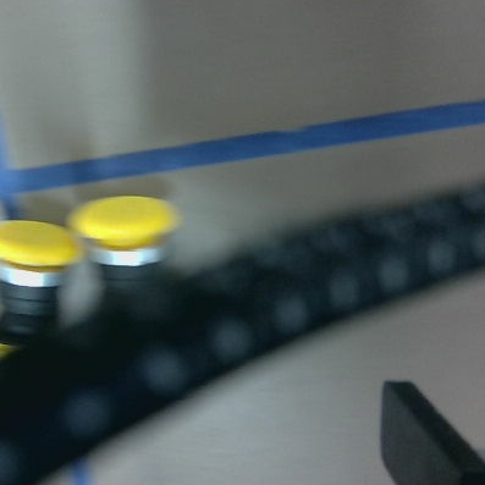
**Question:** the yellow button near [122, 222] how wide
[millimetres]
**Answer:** 22 mm

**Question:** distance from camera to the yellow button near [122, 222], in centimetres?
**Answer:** 23.3 cm

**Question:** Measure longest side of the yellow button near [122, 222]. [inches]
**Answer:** 1.9 in

